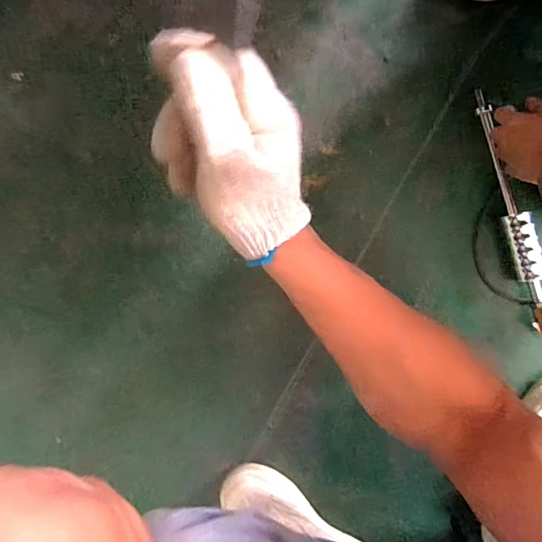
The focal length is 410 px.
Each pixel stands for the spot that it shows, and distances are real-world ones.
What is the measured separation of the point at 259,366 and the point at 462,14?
66.9cm

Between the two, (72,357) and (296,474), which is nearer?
(296,474)

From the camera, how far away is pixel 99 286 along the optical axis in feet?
2.555

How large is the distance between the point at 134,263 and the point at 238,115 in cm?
57.8

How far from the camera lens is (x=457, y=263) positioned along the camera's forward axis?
62.3 centimetres

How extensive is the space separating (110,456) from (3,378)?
24.9cm

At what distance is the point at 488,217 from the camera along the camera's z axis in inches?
23.69

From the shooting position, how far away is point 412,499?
645mm

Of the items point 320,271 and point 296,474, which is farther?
point 296,474

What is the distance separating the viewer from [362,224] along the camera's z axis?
66.2 cm

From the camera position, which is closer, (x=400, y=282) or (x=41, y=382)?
(x=400, y=282)

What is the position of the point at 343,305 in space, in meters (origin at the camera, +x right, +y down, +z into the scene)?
(0.052, 0.022, 0.289)

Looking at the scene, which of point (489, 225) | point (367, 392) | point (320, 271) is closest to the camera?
point (320, 271)

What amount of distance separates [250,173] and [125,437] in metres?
0.664

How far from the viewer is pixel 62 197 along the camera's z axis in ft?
2.576

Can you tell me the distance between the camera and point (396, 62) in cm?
61.9

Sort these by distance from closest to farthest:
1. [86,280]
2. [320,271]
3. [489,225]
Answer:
[320,271]
[489,225]
[86,280]

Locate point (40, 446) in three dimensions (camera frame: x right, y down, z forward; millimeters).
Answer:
(-378, 283, 806)

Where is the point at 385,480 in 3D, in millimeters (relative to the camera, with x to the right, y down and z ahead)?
(178, 305, 660)

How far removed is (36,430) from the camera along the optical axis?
31.99 inches

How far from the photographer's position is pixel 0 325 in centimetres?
83.3

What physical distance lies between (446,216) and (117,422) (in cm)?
64.2

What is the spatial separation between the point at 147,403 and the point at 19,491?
0.555 m
